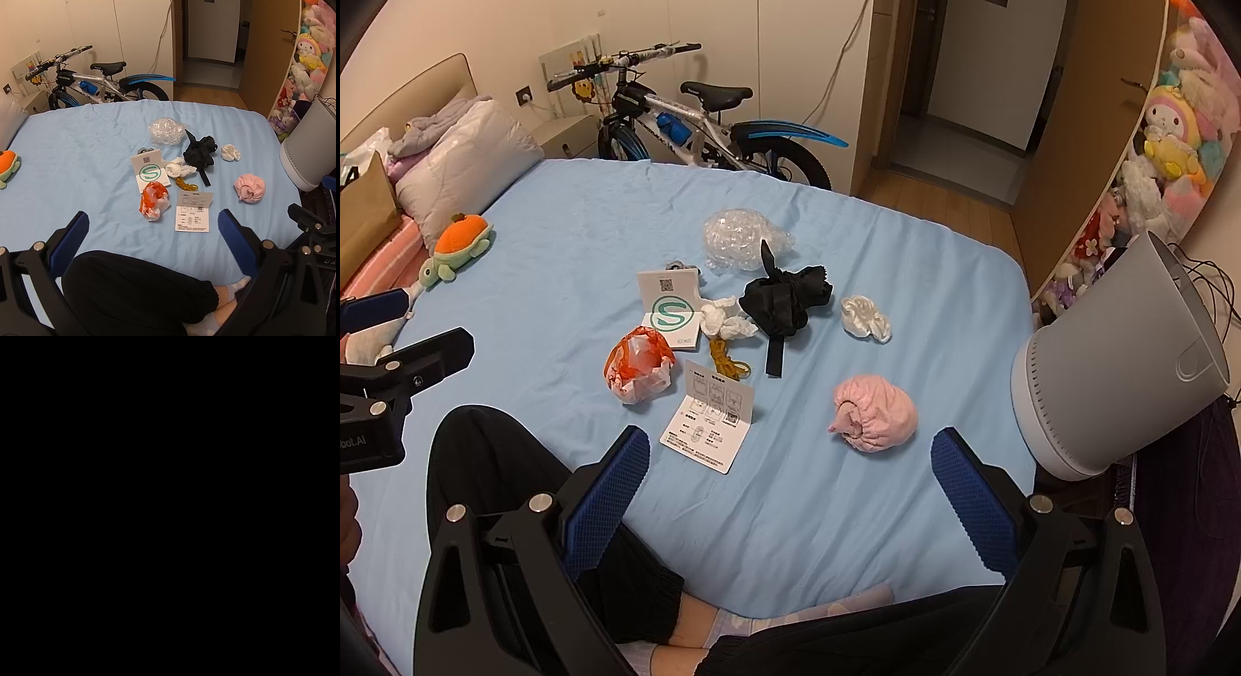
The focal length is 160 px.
(1) How far is the leaflet seen at (193,211) from me, looking through this camera in inches?
Solution: Depth: 16.2 inches.
(2) Range to the blue bed seen at (75,160) in inches?
Solution: 19.9 inches from the camera.
(3) Is the separation between the spot at pixel (147,70) and the camera under 18 inches? (yes/no)
Solution: No
(4) I'm wondering how far the blue bed seen at (75,160) is from the leaflet seen at (193,211). Answer in inches.
Solution: Roughly 17.3 inches in a straight line.
(5) Can you see whether the spot at pixel (221,294) or the spot at pixel (251,225) is farther from the camera?
Solution: The spot at pixel (251,225) is deeper.
(6) From this vantage point, how far off is the spot at pixel (219,45) in inches?
Solution: Somewhere near 82.8 inches.
(7) What's the depth to the spot at pixel (69,213) in inches?
Solution: Approximately 15.4 inches.
(8) Tell me: the spot at pixel (176,275) or the spot at pixel (55,73), which is nearer the camera?
Solution: Pretty sure it's the spot at pixel (176,275).
